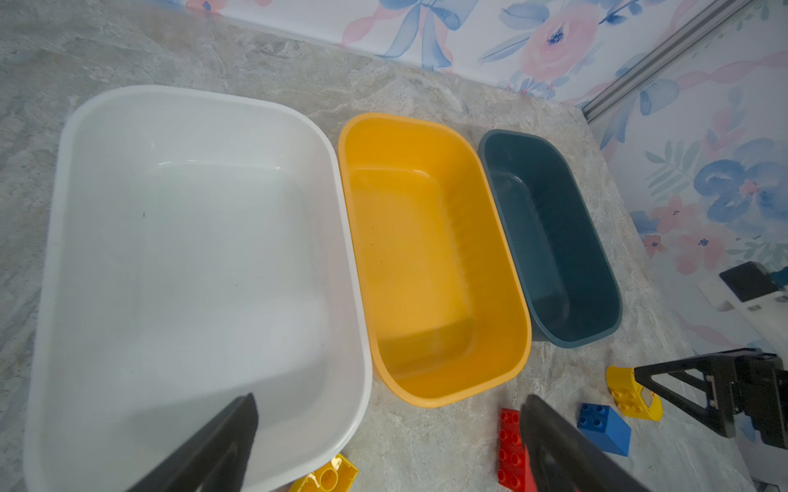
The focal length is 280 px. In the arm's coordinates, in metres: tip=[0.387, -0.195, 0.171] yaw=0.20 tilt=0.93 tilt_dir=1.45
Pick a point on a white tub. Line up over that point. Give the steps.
White tub: pixel (192, 96)
Spot straight below the gripper: (313, 392)
Offset right in the image ≈ -0.112 m
Offset up in the image ≈ 0.185 m
Image right, in the arm's axes = (cos(yaw), sin(yaw)) = (cos(0.20), sin(0.20)) = (0.980, 0.199)
Image up, in the arm's axes = (-sin(yaw), cos(yaw)) = (-0.199, 0.980)
Move = offset right × image right + offset up × image up = -0.112 × (0.980, 0.199) + 0.185 × (-0.199, 0.980) = (-0.147, 0.159) m
Goal = tip + move = (0.387, -0.195) + (-0.147, 0.159) = (0.240, -0.036) m
Distance to move = √((-0.147)² + 0.159²) = 0.217 m
Lined up before moving (within 0.02 m)? 0.217 ≥ 0.02, so no
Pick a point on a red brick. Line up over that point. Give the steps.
Red brick: pixel (509, 443)
Spot straight below the gripper: (313, 392)
Offset right in the image ≈ 0.196 m
Offset up in the image ≈ -0.048 m
Image right, in the arm's axes = (cos(yaw), sin(yaw)) = (cos(0.20), sin(0.20)) = (0.980, 0.199)
Image up, in the arm's axes = (-sin(yaw), cos(yaw)) = (-0.199, 0.980)
Move = offset right × image right + offset up × image up = 0.196 × (0.980, 0.199) + (-0.048) × (-0.199, 0.980) = (0.202, -0.008) m
Goal = tip + move = (0.387, -0.195) + (0.202, -0.008) = (0.589, -0.203) m
Distance to move = √(0.202² + (-0.008)²) = 0.202 m
Lined up before moving (within 0.02 m)? 0.202 ≥ 0.02, so no
